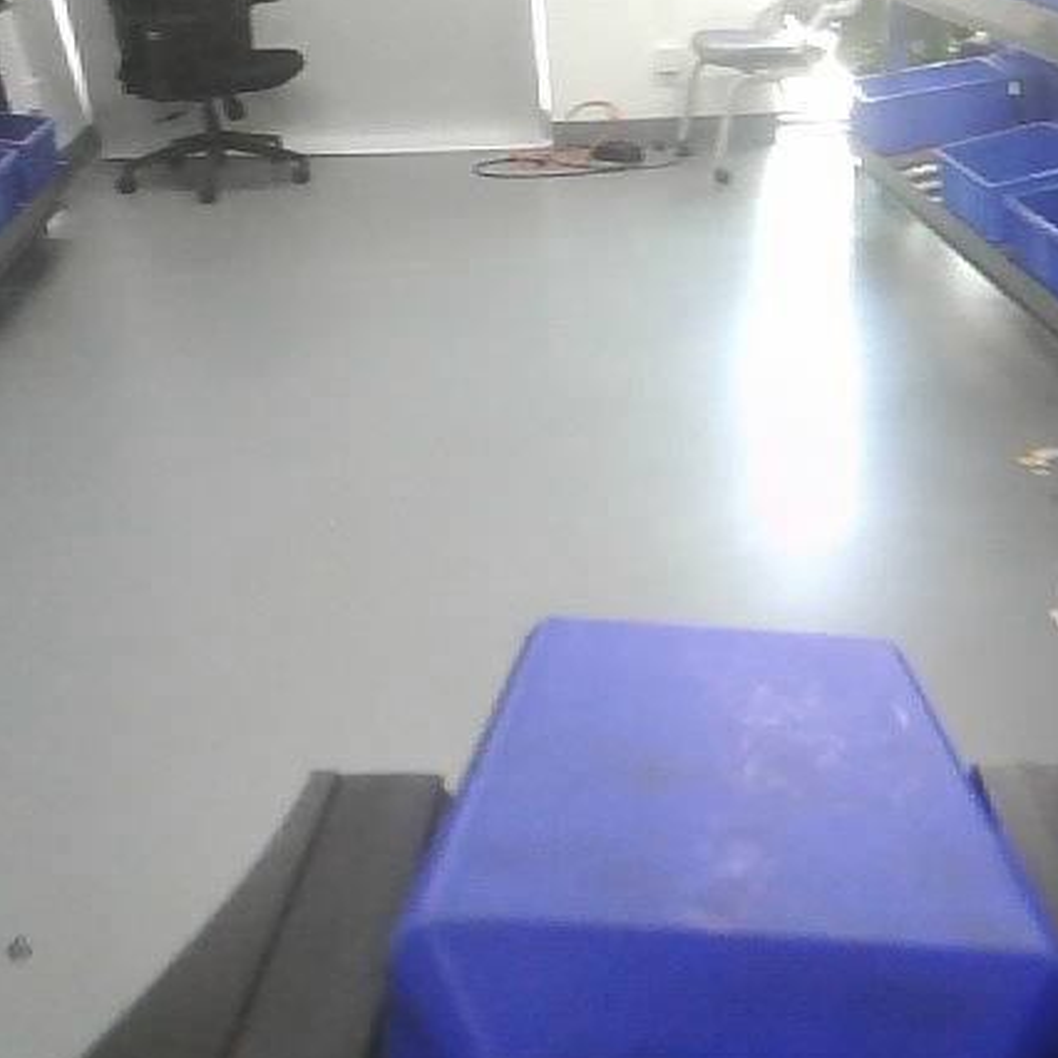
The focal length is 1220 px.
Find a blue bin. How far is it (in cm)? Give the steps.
Position in the image: (721, 915)
Endpoints: (415, 885), (1026, 885)
Apparent size = 1026 - 415 = 611 px
Real size ≈ 4.0 cm
Distance = focal length × real size / apparent size = 1220 × 4.0 / 611 = 8.0 cm
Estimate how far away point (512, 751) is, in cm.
9.4
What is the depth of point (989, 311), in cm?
308.5
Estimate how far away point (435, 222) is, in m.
3.856
